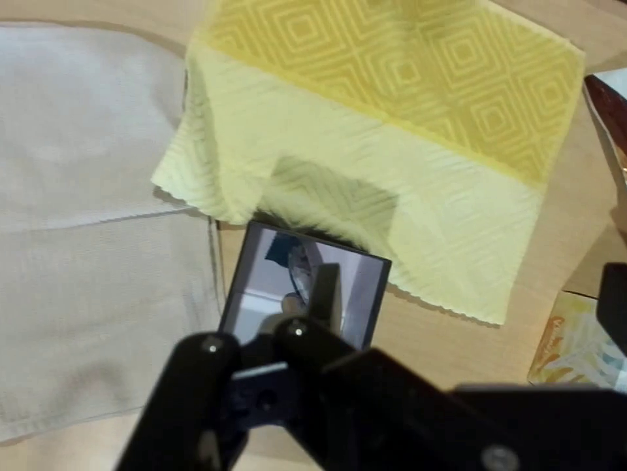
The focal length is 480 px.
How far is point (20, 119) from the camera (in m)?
0.422
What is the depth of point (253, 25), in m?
0.465
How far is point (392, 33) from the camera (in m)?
0.491
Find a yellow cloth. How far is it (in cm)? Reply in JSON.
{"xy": [380, 108], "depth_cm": 49.5}
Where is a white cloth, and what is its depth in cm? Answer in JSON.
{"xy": [93, 286], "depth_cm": 44.0}
